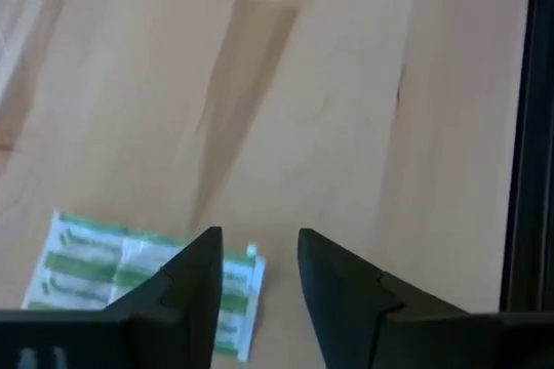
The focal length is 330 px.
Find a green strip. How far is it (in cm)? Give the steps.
Pixel: (96, 272)
Edge pixels: (45, 261), (113, 274)
Size in pixels = sqrt((113 - 45)**2 + (274 - 261)**2) = 69 px
Actual size ~ 2.9 cm
Depth = focal length * actual size / size in pixels = 330 * 2.9 / 69 = 13.9 cm
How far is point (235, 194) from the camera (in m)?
0.143
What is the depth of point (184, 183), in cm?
14.3
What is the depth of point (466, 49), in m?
0.155
